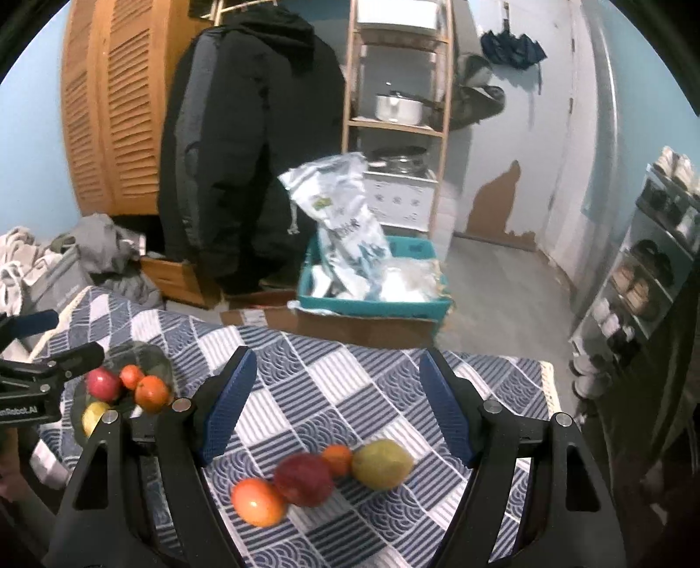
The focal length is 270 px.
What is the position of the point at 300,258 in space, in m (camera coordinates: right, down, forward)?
(-0.105, -0.069, 0.748)

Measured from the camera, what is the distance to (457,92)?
60.6cm

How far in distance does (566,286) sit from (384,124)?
1.469 metres

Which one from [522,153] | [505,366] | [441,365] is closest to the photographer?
[441,365]

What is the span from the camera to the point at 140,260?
0.923 meters

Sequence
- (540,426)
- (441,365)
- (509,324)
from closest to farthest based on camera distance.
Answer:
(540,426)
(441,365)
(509,324)

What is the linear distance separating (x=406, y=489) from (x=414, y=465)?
3.9 centimetres

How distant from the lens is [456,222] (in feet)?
5.193

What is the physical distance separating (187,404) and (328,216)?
1.810 ft

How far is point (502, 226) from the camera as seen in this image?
59.98 inches

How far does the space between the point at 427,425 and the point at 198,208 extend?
27.09 inches

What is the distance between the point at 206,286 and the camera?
966 millimetres

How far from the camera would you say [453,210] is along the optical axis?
1.078 metres

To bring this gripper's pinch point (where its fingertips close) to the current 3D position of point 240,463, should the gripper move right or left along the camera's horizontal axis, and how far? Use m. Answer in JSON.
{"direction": "left", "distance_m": 0.134}

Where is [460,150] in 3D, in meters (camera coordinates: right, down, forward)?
(0.492, -0.535, 0.920)

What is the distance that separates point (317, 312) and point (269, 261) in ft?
0.875

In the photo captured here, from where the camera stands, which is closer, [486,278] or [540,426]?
[540,426]

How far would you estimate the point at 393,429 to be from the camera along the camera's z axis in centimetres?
35.1

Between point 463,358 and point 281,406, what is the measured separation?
31.3 cm

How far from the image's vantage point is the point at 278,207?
677mm

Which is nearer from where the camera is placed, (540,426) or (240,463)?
(540,426)

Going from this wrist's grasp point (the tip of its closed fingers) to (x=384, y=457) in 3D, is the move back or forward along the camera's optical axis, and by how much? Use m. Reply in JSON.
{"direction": "forward", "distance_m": 0.138}

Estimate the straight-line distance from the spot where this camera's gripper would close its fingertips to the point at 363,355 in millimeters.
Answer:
311

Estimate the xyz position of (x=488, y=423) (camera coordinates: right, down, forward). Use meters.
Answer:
(0.046, 0.043, 0.065)

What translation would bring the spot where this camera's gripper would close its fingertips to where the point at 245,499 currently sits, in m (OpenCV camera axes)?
(-0.103, 0.201, 0.083)

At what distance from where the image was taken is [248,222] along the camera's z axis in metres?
0.699

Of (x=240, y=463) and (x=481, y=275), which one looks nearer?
(x=240, y=463)
